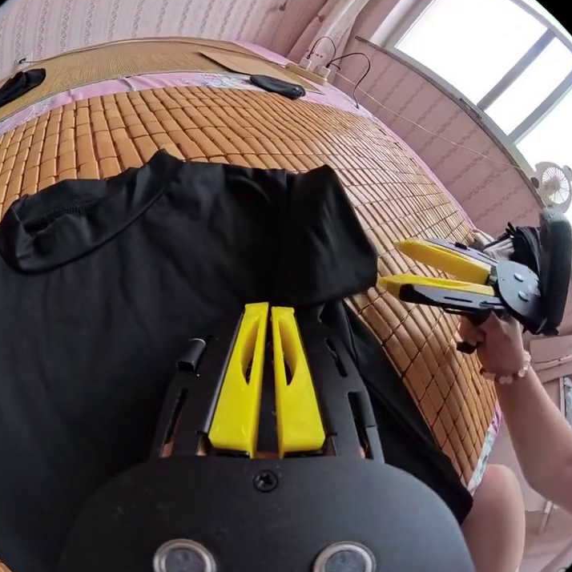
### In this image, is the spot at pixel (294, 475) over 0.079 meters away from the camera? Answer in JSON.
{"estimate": false}

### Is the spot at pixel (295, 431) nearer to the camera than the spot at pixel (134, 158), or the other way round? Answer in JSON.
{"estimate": "spot at pixel (295, 431)"}

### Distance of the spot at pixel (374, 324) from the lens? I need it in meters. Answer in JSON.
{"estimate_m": 0.243}

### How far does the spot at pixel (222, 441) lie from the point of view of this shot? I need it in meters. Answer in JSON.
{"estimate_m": 0.056}

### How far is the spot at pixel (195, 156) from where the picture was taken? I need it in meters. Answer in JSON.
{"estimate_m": 0.253}

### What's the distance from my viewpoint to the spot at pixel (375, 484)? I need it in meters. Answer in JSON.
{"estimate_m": 0.040}

